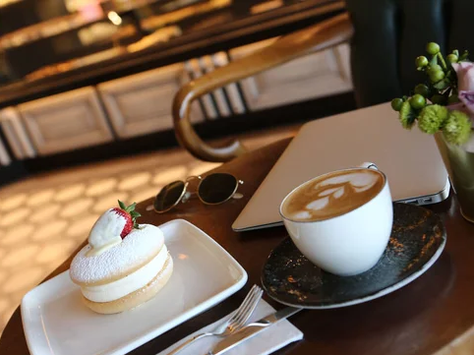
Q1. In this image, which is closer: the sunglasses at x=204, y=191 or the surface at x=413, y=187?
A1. the surface at x=413, y=187

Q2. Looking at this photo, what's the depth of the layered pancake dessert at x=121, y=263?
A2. 83.9 centimetres

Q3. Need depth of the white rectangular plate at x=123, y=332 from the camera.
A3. 80.0 centimetres

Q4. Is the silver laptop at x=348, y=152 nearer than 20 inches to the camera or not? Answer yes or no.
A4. no

